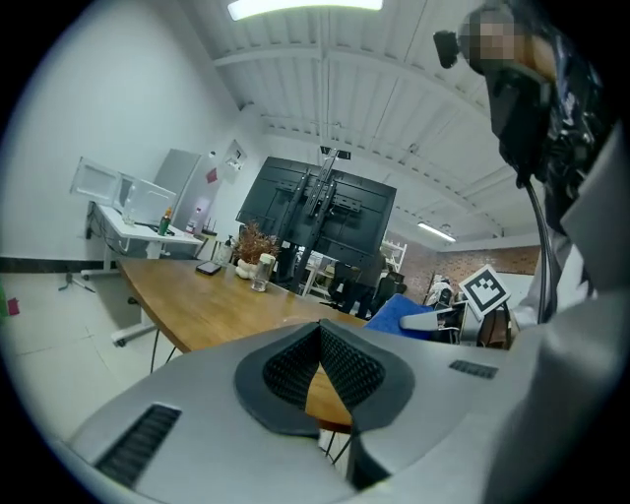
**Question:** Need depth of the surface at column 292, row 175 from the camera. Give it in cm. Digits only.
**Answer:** 114.2

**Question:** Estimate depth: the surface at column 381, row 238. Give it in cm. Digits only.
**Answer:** 100.5

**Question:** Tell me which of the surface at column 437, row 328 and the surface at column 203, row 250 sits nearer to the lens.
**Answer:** surface at column 437, row 328

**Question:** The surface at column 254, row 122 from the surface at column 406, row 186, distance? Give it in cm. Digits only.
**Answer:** 309.2

